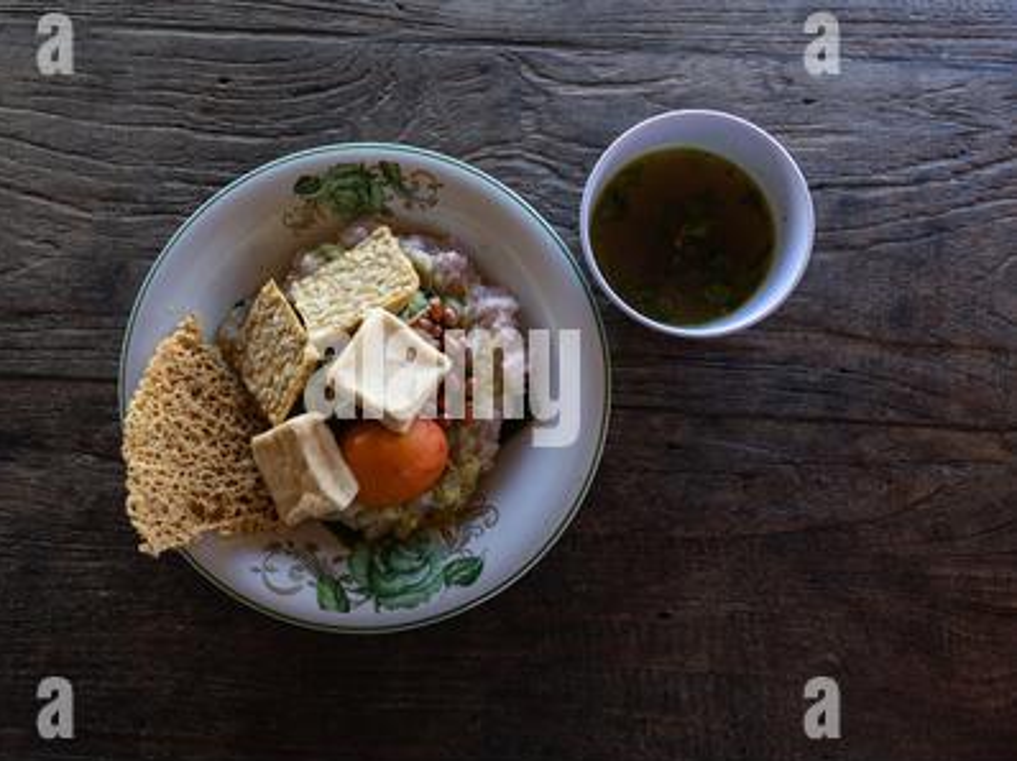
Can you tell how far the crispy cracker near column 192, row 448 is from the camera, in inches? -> approximately 30.8 in
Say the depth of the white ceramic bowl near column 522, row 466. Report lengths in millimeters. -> approximately 800 mm
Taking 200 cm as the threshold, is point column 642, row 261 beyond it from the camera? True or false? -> false
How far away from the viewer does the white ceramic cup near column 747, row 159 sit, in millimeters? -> approximately 814 mm
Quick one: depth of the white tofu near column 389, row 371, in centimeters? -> approximately 75.6 cm
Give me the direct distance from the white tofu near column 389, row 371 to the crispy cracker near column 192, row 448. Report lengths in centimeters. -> approximately 10.1 cm
